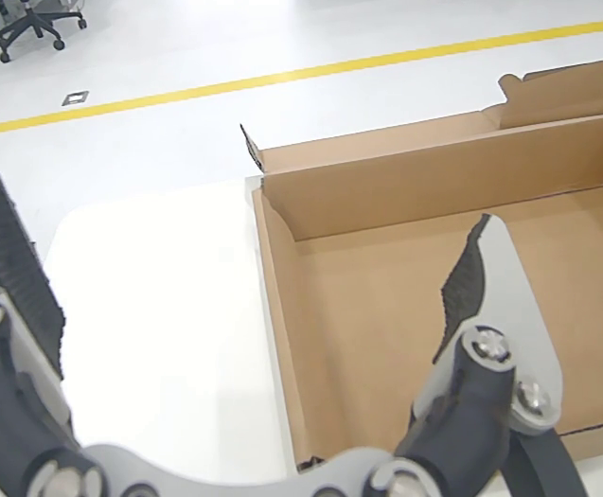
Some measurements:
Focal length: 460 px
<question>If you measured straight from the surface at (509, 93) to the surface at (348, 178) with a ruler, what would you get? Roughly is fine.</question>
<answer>About 32 centimeters</answer>
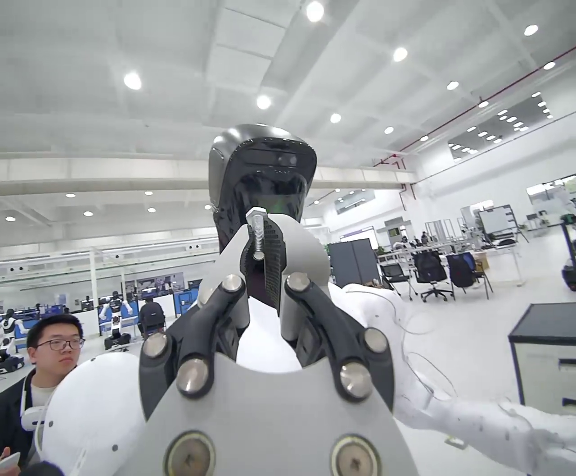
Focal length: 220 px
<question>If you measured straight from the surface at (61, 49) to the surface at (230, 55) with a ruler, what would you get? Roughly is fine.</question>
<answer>About 228 centimeters</answer>
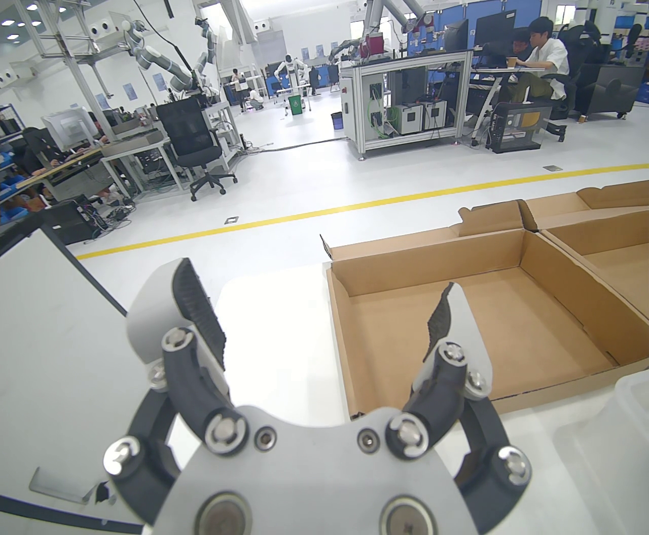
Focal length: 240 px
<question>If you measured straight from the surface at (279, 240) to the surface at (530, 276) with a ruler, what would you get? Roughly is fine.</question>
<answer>About 168 centimeters</answer>
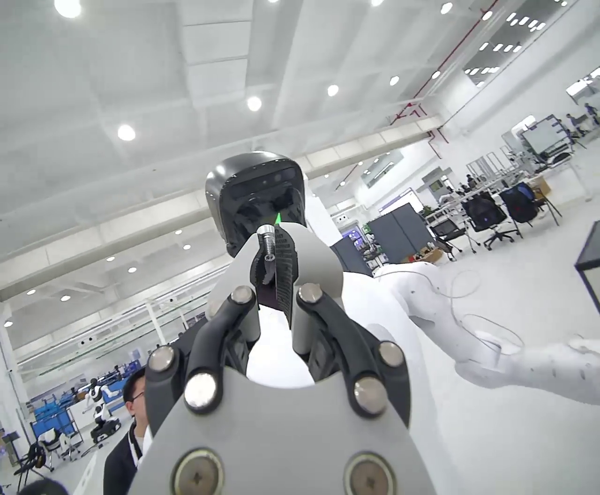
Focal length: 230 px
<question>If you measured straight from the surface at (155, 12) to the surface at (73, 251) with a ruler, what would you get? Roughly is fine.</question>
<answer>About 431 centimeters</answer>
